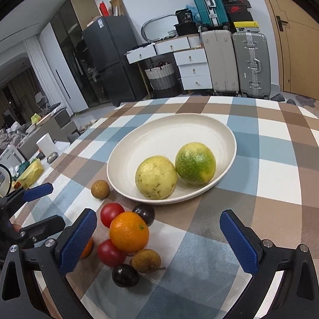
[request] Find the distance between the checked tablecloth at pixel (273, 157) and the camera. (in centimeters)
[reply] 19.7 centimeters
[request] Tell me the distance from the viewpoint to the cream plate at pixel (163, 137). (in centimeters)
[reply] 31.4 centimeters
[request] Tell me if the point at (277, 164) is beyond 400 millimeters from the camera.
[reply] no
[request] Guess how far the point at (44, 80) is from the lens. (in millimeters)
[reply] 2507 millimeters
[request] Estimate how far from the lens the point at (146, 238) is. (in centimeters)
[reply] 14.3 centimeters
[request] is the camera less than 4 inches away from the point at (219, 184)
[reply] no
